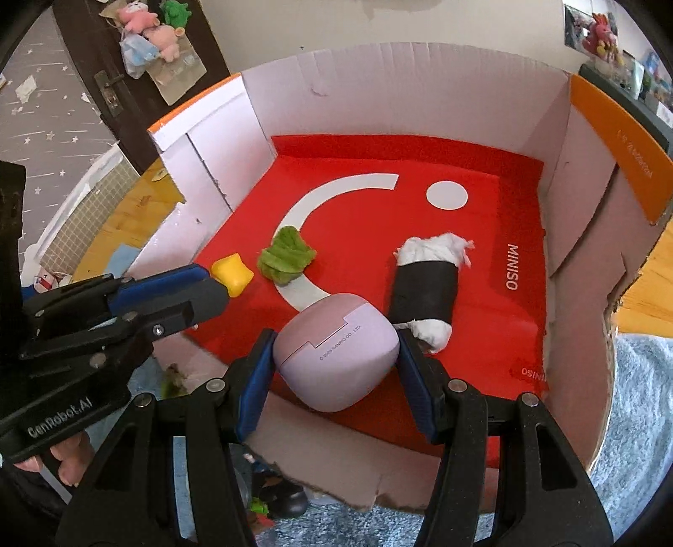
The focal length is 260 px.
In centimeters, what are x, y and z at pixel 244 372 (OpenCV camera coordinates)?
(-3.2, 3.7, 8.3)

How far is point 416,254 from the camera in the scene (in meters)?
0.135

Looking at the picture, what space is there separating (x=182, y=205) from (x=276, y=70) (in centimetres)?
14.3

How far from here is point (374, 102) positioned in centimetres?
17.5

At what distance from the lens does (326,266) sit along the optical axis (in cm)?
16.7

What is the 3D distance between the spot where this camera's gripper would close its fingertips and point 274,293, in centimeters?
5.6

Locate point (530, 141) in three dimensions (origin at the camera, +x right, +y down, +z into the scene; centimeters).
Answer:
(14.4, -9.3, 13.2)

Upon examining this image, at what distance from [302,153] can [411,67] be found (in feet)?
0.455

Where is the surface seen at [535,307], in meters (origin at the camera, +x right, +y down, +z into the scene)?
(0.114, 0.022, 0.114)

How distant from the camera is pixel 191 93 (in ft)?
3.287

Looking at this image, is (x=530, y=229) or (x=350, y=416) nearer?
(x=350, y=416)

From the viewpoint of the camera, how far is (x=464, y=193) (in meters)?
0.173

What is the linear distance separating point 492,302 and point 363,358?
84mm

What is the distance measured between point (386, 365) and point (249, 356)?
0.054 m

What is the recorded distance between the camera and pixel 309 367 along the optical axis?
0.092 meters

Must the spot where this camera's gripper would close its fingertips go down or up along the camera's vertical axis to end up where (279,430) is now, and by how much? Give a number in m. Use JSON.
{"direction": "down", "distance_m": 0.027}

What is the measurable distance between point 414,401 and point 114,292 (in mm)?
149

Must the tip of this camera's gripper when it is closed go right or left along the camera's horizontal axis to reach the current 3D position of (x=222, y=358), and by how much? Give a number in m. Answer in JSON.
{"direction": "left", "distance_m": 0.068}

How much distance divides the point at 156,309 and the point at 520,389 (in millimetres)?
165

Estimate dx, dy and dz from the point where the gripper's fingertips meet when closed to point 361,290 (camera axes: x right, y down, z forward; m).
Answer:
(0.014, -0.024, 0.022)

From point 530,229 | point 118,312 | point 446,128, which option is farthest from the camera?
point 446,128

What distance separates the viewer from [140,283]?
0.347 ft

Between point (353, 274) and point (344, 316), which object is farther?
point (353, 274)

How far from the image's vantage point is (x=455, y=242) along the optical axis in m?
0.134

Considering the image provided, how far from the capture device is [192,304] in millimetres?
101

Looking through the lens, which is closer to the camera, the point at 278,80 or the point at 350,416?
the point at 350,416

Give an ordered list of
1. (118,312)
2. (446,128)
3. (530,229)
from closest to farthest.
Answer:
(118,312), (530,229), (446,128)
